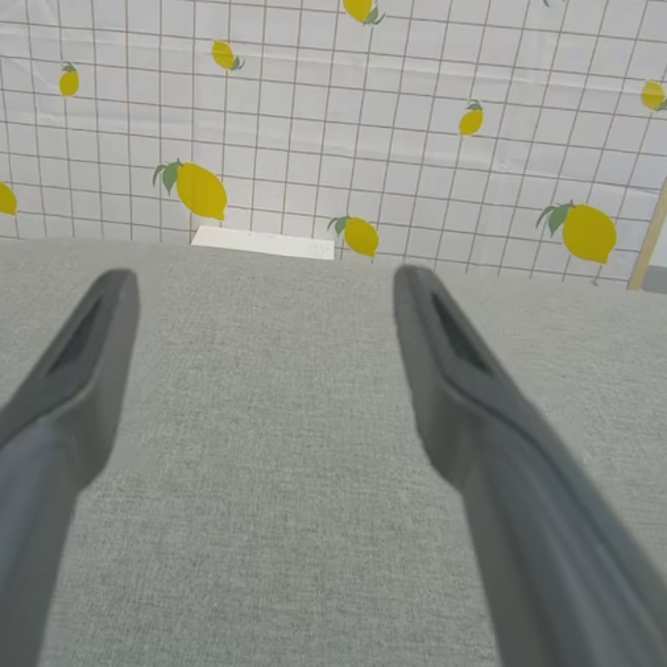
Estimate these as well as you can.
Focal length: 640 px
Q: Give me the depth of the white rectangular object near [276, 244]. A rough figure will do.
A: 983 mm
